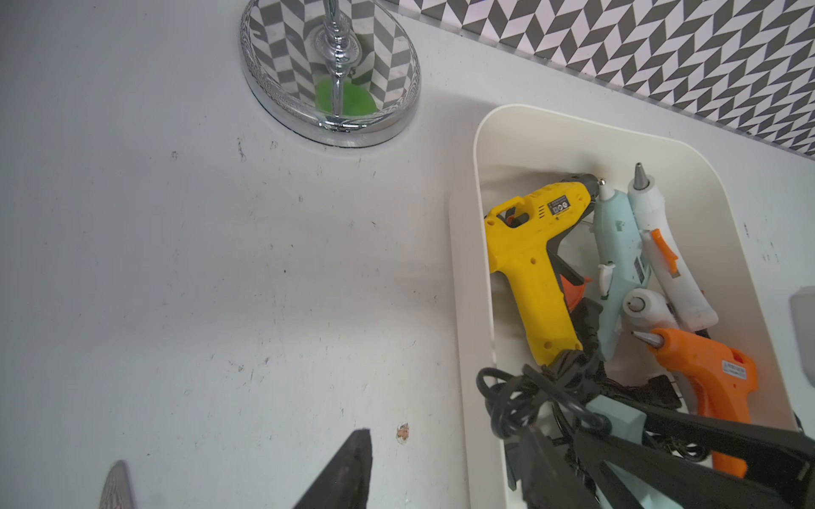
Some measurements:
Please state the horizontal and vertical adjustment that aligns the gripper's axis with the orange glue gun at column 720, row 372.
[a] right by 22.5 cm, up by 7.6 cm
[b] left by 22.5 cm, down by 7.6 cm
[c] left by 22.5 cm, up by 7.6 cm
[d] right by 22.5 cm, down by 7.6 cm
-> [d] right by 22.5 cm, down by 7.6 cm
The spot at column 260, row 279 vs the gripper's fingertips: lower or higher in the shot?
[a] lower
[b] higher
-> [b] higher
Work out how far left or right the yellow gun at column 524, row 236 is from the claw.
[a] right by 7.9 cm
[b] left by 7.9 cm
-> [a] right by 7.9 cm
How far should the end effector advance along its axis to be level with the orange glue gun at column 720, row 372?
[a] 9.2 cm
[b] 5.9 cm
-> [a] 9.2 cm
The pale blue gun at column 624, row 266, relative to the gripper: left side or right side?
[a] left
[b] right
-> [b] right
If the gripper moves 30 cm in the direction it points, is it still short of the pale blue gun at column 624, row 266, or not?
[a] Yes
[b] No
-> [b] No
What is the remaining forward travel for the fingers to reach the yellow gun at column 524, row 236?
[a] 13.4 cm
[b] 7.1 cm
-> [a] 13.4 cm
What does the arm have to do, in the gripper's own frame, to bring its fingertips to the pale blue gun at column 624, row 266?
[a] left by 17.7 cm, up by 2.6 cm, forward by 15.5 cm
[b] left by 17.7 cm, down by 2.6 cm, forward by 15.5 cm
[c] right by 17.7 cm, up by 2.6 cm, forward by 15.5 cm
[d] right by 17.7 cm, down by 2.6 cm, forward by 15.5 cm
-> [d] right by 17.7 cm, down by 2.6 cm, forward by 15.5 cm
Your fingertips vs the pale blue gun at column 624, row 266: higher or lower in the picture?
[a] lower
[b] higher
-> [a] lower
